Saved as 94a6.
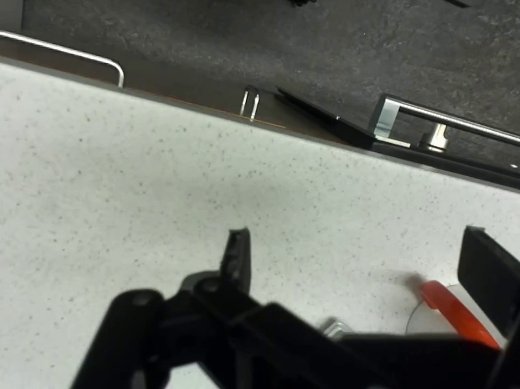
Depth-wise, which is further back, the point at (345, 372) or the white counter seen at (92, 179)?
The white counter seen at (92, 179).
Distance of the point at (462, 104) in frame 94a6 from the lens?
It's about 121 cm away.
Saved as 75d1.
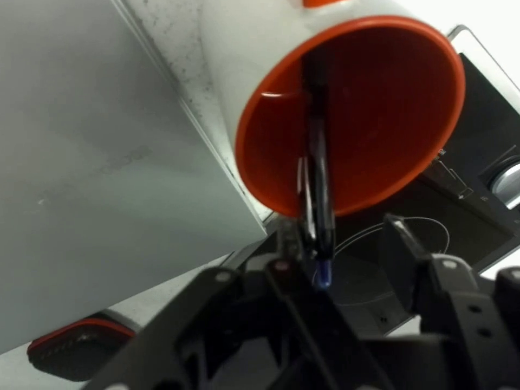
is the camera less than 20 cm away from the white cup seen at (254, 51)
yes
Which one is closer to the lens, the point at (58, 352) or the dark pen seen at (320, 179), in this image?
The dark pen seen at (320, 179) is nearer the lens.
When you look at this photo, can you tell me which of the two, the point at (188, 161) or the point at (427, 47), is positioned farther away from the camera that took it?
The point at (188, 161), I'd say.
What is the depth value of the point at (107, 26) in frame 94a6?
Maybe 107 cm.
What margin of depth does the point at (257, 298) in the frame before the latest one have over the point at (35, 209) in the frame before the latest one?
by 5 cm
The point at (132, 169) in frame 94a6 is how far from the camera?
Close to 27 cm.
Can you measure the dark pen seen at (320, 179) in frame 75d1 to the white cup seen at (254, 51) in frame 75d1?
It comes to 5 cm.
